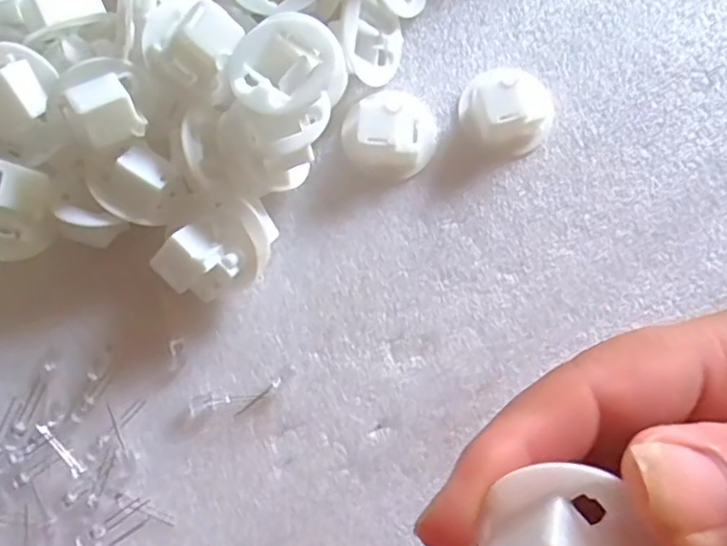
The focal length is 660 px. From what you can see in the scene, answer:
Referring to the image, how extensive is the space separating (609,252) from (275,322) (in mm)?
118

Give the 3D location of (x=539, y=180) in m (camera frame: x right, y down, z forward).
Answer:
(0.062, -0.033, 0.234)

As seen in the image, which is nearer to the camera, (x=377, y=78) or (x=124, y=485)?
(x=124, y=485)

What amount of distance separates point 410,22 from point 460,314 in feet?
0.362

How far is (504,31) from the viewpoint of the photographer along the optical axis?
24.6 cm

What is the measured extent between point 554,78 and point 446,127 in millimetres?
45

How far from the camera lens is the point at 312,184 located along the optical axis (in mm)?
234

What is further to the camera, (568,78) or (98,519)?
(568,78)

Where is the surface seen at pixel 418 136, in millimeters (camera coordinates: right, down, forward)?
(19, -48, 231)

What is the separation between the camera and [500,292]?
226 mm

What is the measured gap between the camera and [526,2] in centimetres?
24.8

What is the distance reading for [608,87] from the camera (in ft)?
0.791

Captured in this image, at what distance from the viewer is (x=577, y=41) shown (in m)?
0.245

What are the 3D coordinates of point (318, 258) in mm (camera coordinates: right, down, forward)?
(-16, -5, 228)

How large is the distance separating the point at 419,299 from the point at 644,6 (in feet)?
0.464

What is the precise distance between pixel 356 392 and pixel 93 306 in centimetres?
9.3

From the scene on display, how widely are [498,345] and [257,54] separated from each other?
12.2 centimetres

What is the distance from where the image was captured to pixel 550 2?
0.814 feet

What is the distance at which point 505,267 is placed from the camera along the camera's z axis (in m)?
0.228

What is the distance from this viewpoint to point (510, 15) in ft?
0.811
